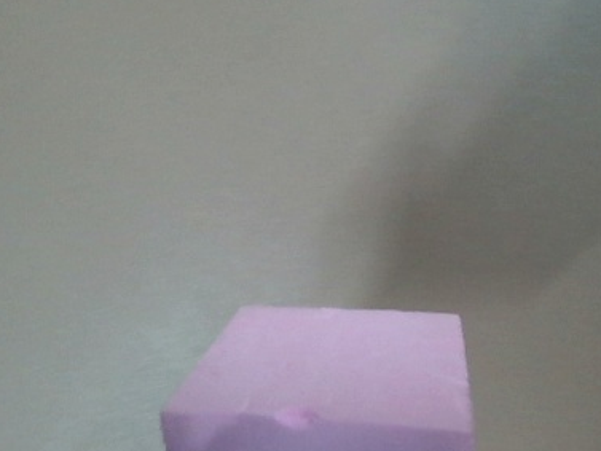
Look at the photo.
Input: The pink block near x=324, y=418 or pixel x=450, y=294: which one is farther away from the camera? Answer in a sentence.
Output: It's pixel x=450, y=294.
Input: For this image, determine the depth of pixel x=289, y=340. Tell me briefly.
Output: Looks like 6.1 inches.
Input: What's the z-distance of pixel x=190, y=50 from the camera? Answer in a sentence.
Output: It's 10.7 inches away.
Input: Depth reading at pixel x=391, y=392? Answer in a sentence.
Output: The camera is 5.0 inches from pixel x=391, y=392.
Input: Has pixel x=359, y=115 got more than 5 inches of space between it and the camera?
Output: yep
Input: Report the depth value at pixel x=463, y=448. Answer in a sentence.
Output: Pixel x=463, y=448 sits about 4.4 inches away.
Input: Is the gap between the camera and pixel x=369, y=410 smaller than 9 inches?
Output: yep
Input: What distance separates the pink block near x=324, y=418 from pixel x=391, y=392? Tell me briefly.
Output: Roughly 0.7 inches.
